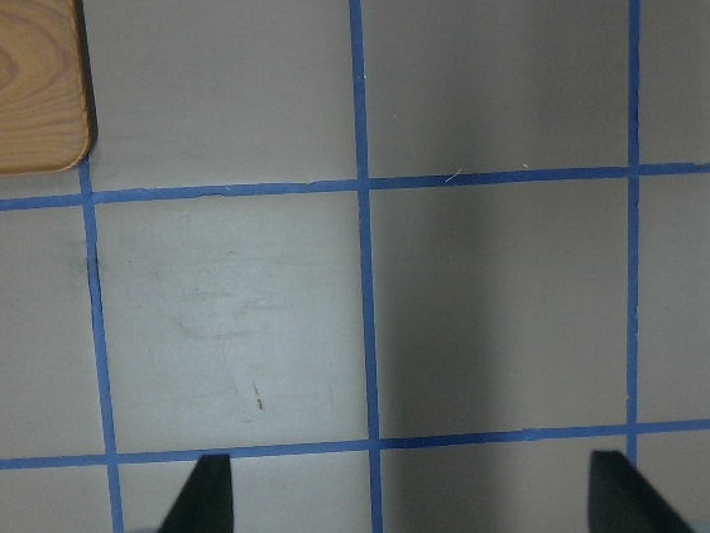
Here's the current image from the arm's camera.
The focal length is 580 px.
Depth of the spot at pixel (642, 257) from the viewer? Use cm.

52.4 cm

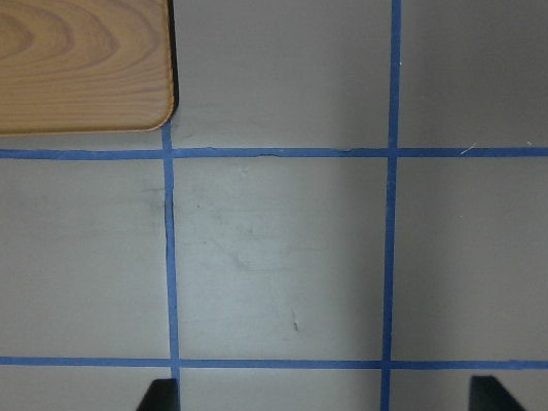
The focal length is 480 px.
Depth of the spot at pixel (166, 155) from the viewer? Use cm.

51.7 cm

